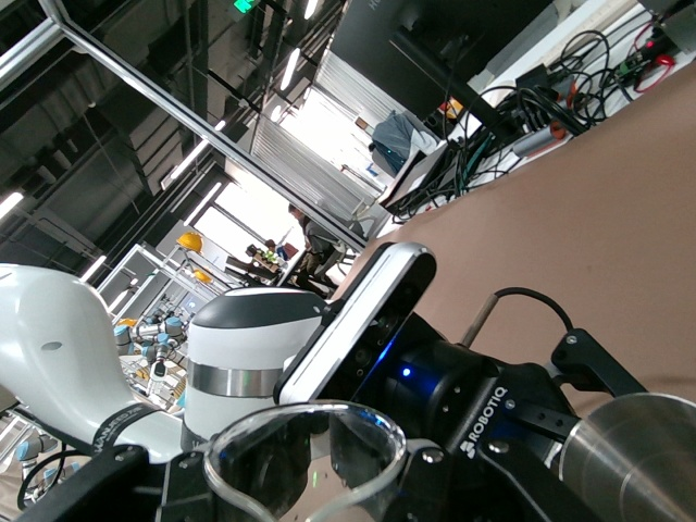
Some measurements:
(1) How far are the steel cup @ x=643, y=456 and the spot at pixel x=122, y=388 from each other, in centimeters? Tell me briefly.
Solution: 43.5 cm
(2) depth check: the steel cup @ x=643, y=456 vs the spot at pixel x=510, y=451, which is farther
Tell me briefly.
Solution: Looks like the steel cup @ x=643, y=456.
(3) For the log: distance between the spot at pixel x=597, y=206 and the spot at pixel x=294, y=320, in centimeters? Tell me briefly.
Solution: About 38.1 cm.
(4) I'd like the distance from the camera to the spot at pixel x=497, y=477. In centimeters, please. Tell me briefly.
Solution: Approximately 9.8 cm.
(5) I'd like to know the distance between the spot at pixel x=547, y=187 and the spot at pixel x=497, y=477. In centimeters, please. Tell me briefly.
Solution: Close to 57.7 cm.
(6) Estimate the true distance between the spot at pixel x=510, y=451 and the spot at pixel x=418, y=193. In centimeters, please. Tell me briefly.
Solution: 107.3 cm or so.
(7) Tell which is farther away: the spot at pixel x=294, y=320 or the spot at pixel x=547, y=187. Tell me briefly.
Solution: The spot at pixel x=547, y=187, I'd say.
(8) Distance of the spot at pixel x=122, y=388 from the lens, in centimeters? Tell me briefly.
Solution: 42.0 cm from the camera.
